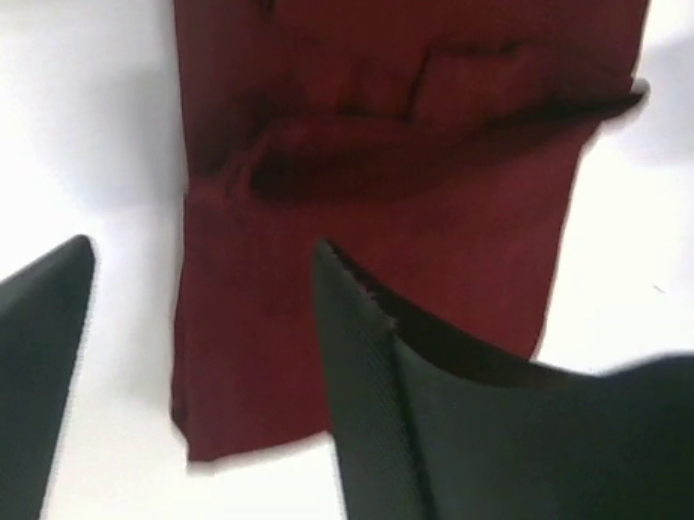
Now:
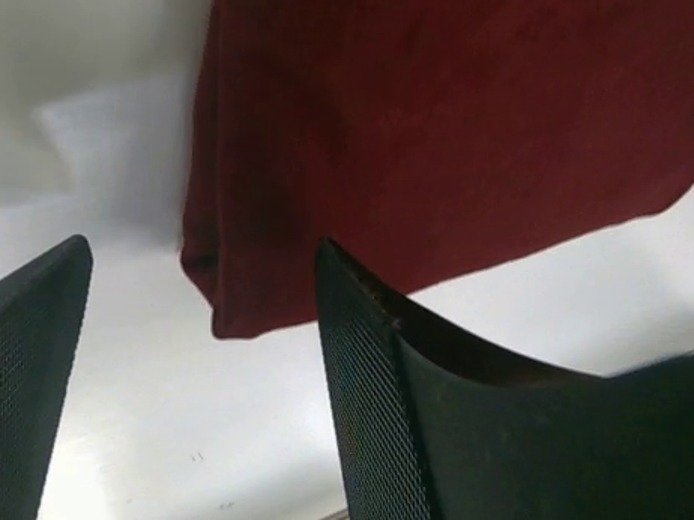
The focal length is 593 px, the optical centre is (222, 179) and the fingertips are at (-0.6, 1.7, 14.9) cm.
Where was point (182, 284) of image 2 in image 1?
[171, 438]
